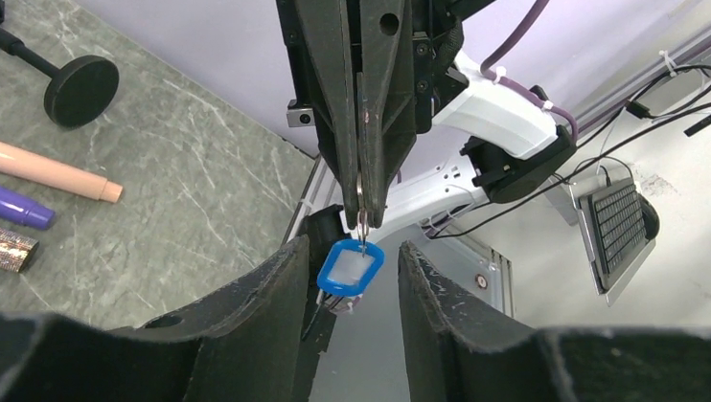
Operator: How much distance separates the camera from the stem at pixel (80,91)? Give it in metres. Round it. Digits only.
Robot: 0.55
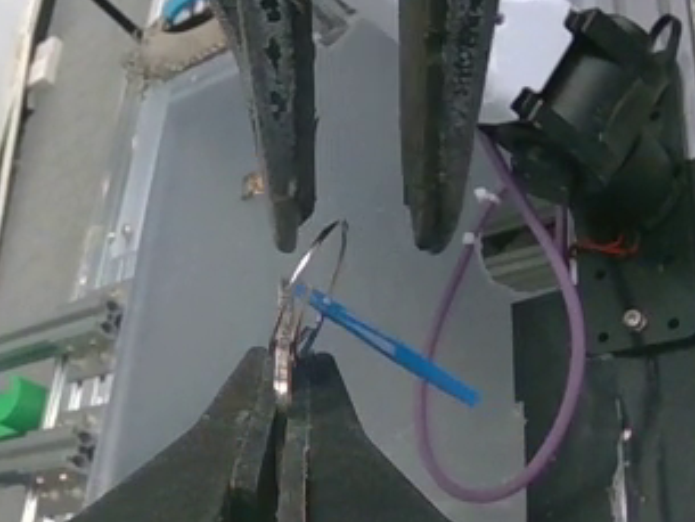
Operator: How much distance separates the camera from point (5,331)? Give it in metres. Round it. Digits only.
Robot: 0.93
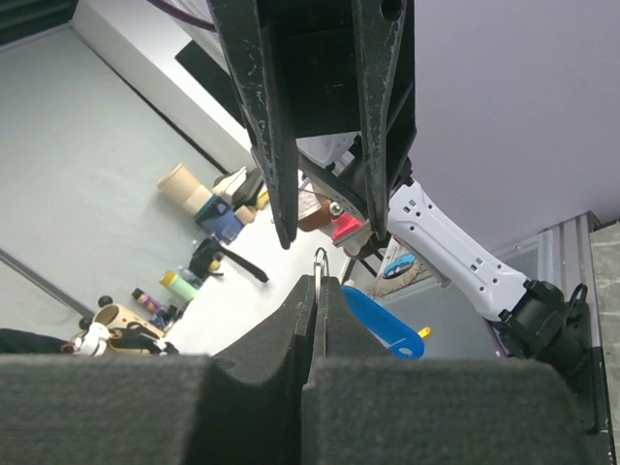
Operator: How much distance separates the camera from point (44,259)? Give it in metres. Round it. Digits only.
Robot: 2.44
